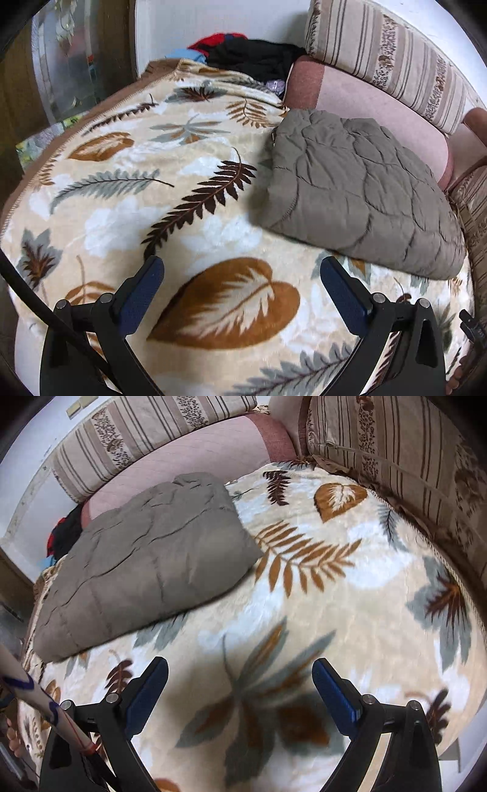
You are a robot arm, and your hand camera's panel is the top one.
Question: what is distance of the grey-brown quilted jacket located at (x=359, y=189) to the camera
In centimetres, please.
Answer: 20.7

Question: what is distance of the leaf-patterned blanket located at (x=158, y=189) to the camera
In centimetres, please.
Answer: 26.4

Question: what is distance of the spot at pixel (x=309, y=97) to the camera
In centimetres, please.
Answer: 48.7

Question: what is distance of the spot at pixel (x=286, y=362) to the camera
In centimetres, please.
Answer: 15.3

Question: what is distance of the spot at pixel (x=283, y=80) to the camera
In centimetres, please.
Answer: 53.7

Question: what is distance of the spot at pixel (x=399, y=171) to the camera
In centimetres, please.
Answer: 23.4

